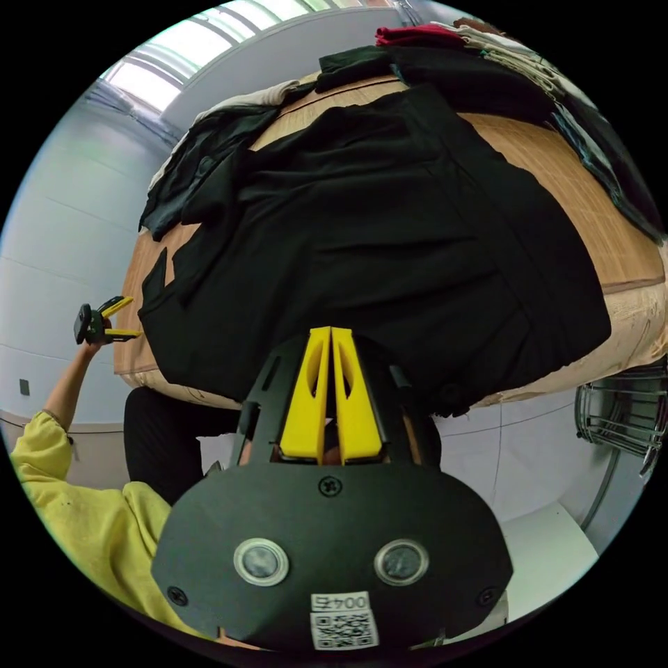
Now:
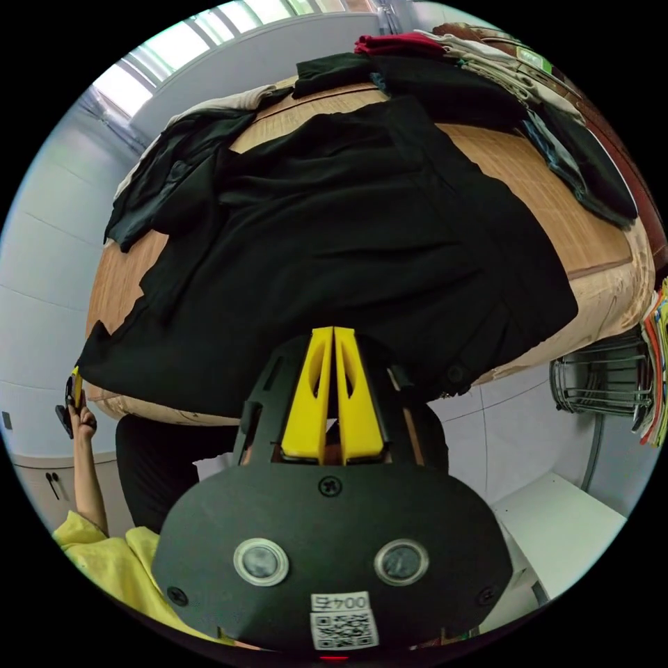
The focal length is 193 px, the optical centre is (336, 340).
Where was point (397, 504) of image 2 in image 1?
on the gripper
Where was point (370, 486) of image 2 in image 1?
on the gripper
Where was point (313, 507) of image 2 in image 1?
on the gripper
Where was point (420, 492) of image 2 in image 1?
on the gripper
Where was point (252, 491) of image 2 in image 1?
on the gripper
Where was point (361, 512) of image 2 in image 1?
on the gripper
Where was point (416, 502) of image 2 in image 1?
on the gripper
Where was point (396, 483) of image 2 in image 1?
on the gripper
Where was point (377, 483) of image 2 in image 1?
on the gripper
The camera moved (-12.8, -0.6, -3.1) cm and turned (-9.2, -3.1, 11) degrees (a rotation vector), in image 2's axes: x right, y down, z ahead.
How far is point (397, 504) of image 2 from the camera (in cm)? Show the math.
Same point in image 1: it moves with the camera, so can't triangulate
Depth ~ 4.0 cm
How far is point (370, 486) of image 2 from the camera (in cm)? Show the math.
Same point in image 1: it moves with the camera, so can't triangulate
Depth ~ 4.5 cm
